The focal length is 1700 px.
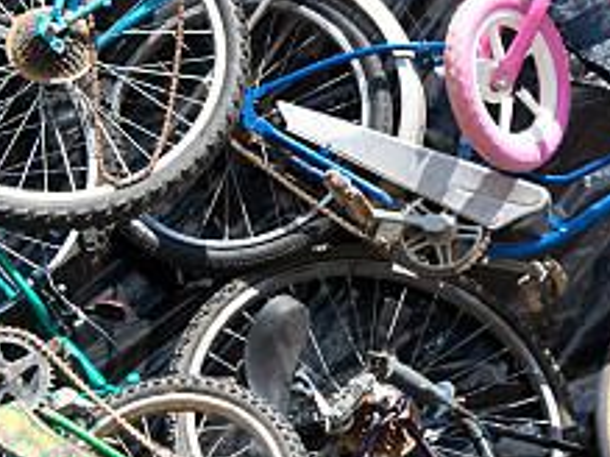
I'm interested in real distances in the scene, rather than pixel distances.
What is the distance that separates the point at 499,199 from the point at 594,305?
2.30 feet

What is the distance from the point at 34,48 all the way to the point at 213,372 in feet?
3.82

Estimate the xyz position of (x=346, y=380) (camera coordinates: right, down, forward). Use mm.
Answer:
(139, 501, 5616)

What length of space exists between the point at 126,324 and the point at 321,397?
84 centimetres

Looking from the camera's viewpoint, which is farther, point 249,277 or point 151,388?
point 249,277

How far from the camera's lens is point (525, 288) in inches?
219

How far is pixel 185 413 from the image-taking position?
4.84 m

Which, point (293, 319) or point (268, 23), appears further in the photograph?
point (268, 23)

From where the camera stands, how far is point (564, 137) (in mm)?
5807

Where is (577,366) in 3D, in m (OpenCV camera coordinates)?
(0.94, 0.47, 5.79)

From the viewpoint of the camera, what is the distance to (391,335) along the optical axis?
566cm

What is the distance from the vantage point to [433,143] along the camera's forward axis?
582 centimetres

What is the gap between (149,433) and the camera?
4942 mm

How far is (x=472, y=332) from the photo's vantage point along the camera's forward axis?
18.6ft

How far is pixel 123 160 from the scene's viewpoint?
18.2ft

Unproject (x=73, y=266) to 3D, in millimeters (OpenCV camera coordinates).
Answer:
(-756, 123, 5624)

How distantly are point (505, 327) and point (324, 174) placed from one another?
0.81m

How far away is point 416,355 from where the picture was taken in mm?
5674

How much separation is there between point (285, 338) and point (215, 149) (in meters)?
0.63

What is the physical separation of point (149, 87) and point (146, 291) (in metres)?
0.68
